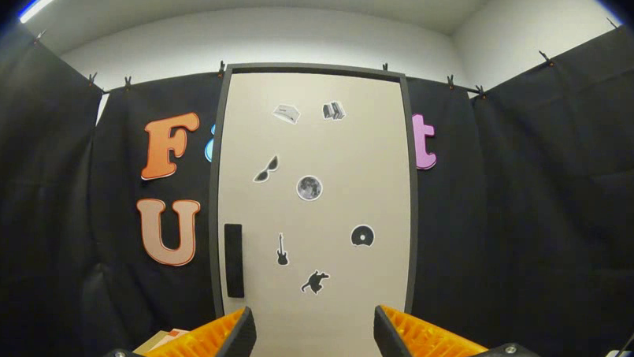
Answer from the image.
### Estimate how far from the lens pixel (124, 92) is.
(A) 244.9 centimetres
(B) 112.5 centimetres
B

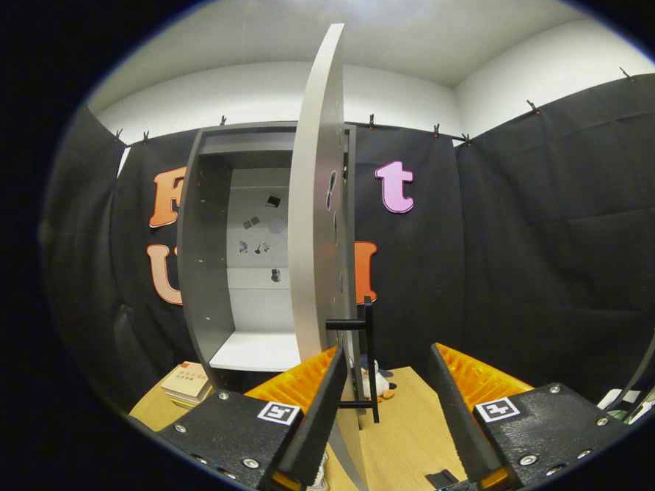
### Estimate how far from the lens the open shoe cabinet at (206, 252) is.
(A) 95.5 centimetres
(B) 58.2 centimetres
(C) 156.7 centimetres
B

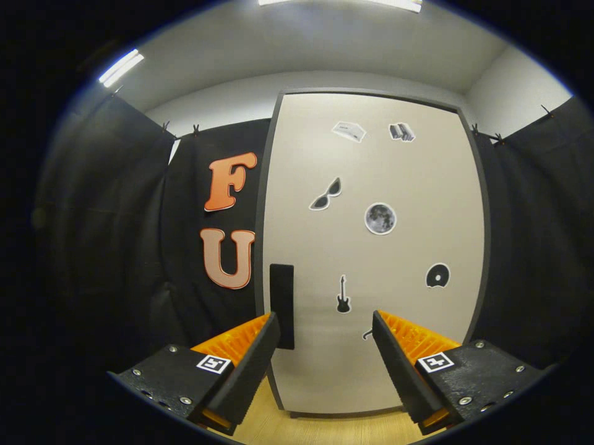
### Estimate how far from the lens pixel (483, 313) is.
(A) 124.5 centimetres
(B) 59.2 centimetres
B

